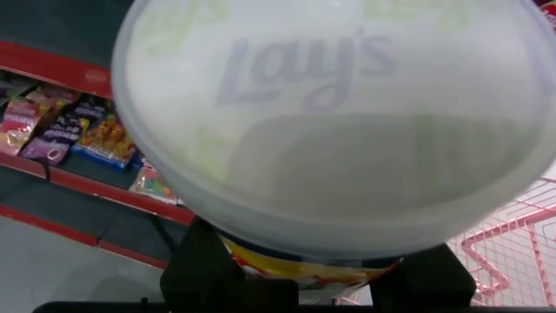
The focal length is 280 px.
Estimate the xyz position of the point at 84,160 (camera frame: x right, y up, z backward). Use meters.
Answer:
(-0.511, -0.008, -0.761)

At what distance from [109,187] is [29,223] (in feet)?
2.015

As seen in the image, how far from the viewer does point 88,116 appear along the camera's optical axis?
83.7cm

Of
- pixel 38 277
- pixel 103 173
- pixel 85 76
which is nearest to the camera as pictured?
pixel 85 76

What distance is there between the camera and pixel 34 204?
1.073 metres

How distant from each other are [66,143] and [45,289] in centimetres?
57.2

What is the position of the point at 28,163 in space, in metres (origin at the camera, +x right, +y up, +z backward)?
(-0.658, -0.017, -0.758)

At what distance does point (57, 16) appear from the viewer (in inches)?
17.63

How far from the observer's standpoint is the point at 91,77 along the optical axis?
15.24 inches

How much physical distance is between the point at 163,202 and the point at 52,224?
64.2 cm

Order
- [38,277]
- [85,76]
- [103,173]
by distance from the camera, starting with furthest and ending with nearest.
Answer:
[38,277] > [103,173] > [85,76]

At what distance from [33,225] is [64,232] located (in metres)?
0.135

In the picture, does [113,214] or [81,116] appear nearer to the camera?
[81,116]

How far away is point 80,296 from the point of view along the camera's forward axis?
983 millimetres

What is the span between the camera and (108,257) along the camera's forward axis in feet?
3.438

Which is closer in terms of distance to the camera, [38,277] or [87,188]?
[87,188]

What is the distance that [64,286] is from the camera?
0.989 meters

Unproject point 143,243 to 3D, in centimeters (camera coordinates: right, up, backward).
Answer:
(-48.0, -30.9, -103.3)

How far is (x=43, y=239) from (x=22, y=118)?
514 mm

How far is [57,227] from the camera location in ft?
3.436

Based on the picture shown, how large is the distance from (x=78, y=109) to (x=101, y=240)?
474 millimetres

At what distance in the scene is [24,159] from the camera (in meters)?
0.755

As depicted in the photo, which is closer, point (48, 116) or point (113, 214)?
point (48, 116)
